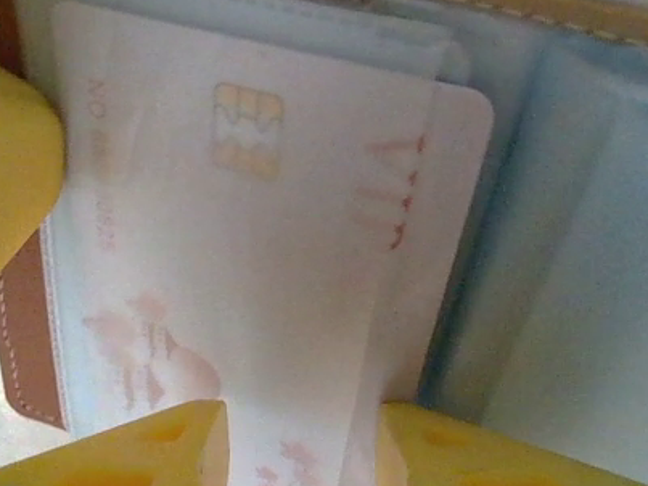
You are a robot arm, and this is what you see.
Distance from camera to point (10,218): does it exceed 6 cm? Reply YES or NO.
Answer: YES
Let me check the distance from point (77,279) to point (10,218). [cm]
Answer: 2.5 cm
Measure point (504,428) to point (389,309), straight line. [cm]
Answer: 2.6 cm
